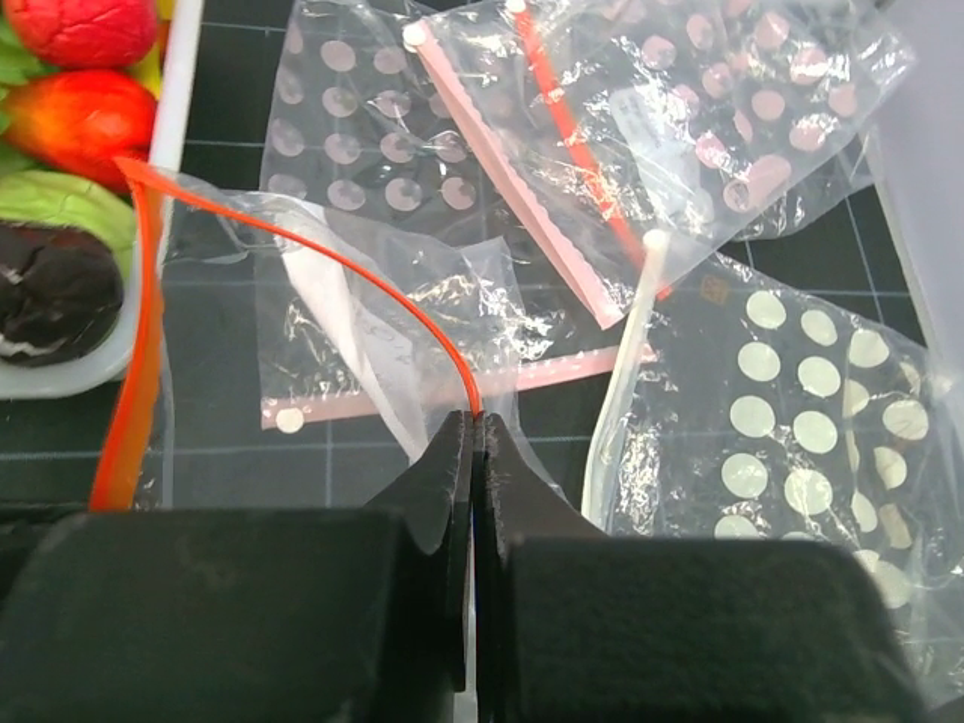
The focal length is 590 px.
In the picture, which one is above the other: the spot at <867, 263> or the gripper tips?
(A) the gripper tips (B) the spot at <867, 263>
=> (B) the spot at <867, 263>
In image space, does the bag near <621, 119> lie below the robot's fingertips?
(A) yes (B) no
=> (B) no
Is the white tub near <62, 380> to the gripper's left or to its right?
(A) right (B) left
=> (B) left
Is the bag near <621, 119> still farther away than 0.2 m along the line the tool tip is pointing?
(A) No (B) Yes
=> (B) Yes
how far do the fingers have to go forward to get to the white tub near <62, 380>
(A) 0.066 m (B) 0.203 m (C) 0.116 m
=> (A) 0.066 m
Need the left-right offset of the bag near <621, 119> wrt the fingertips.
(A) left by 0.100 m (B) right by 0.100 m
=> (B) right by 0.100 m
